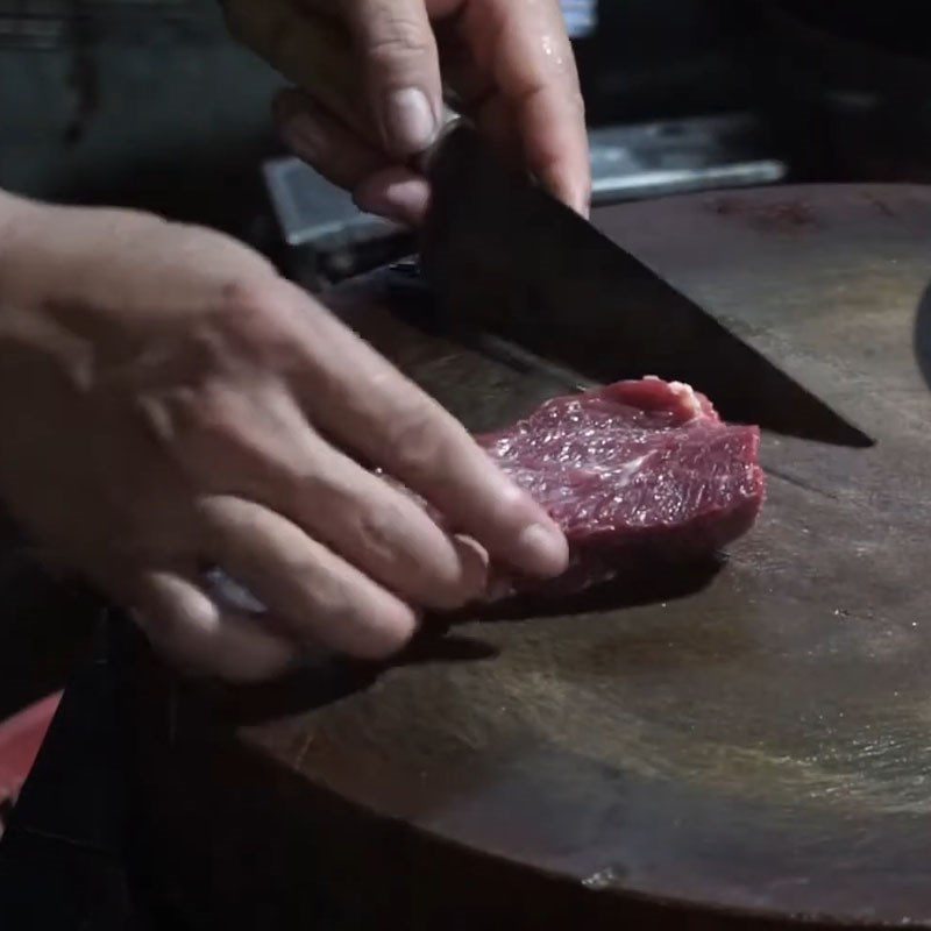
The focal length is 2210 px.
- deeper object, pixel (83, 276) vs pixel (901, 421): pixel (901, 421)
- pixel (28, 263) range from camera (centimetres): 57.3
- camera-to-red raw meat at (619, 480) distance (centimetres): 62.3
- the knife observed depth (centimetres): 69.8
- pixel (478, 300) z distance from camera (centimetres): 72.8
